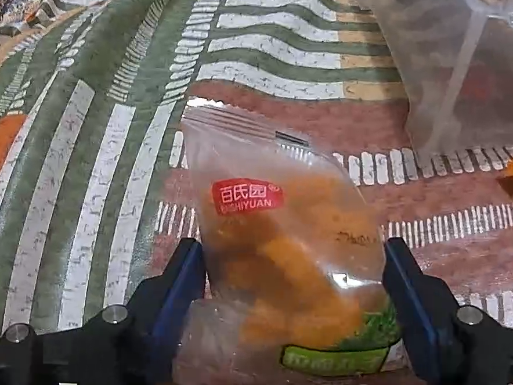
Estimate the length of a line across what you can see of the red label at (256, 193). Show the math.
Physical size ≈ 1.9 cm
Edges: (213, 199), (282, 190)
Size in the image = √((282 - 213)² + (199 - 190)²) = 70 px
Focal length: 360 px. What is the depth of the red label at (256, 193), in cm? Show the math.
Depth = focal length × physical size / size in the image = 360 × 1.9 / 70 = 9.8 cm
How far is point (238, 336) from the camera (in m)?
0.09
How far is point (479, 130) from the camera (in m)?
0.14
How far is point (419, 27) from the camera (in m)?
0.14
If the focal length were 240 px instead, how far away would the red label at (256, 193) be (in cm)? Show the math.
Depth = focal length × physical size / size in the image = 240 × 1.9 / 70 = 6.5 cm
